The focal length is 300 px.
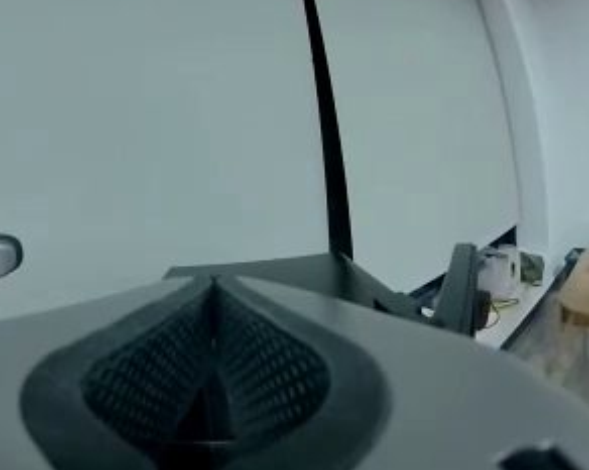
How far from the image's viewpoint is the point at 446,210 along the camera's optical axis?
1659 mm

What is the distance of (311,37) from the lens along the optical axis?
1.093 m

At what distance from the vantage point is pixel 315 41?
109.9cm

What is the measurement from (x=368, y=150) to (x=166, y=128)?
83.5 centimetres

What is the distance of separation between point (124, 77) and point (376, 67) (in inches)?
43.46

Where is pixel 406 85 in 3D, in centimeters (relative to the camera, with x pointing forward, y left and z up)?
(140.5, -59.0, 69.5)

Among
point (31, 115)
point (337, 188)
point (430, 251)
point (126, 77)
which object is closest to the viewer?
point (31, 115)

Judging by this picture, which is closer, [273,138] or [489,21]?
[273,138]

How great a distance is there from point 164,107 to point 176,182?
244 mm

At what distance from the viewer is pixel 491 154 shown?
196.5cm

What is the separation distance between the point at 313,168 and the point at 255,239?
1.156ft

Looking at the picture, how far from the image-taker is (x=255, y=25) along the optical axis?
37.25 inches

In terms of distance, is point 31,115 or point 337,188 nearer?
point 31,115

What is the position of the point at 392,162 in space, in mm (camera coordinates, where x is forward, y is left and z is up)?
(1374, -447, 305)

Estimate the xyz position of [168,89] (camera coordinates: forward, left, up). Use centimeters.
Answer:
(82.2, 38.9, 44.5)

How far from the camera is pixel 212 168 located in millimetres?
951

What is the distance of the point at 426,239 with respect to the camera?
1570 millimetres

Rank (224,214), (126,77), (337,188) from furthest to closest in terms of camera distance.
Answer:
1. (337,188)
2. (224,214)
3. (126,77)

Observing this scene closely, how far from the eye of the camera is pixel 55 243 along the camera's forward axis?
721 mm

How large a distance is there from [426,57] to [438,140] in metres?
0.463

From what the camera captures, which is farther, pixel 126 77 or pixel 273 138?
pixel 273 138

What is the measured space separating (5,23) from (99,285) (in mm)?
879

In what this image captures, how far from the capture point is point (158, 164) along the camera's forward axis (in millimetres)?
851
